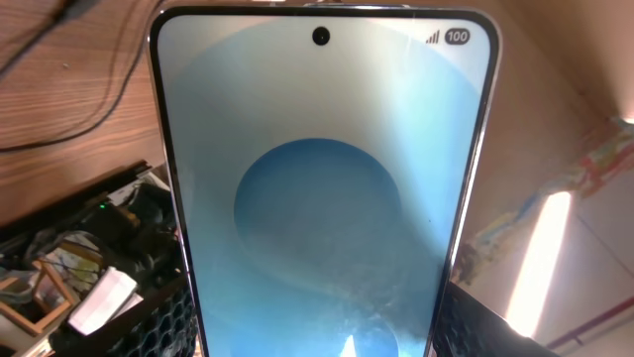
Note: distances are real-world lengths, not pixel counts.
Q1. What is the Euclidean distance between the spot at pixel [408, 322] and the spot at pixel [551, 287]? Answer in a sentence.
A1. Measured in 3D, the distance from the spot at pixel [408, 322] to the spot at pixel [551, 287] is 278.0 cm.

Q2. What distance separates the spot at pixel [453, 134] from the camera? Answer in a sentence.
A2. The z-distance from the camera to the spot at pixel [453, 134] is 6.9 cm.

Q3. distance from camera to the spot at pixel [408, 322]? Answer in a sentence.
A3. The spot at pixel [408, 322] lies at roughly 9.0 cm from the camera.

Q4. From the camera, how far is the spot at pixel [551, 287]? Answer in a sentence.
A4. The depth at the spot at pixel [551, 287] is 223.3 cm.

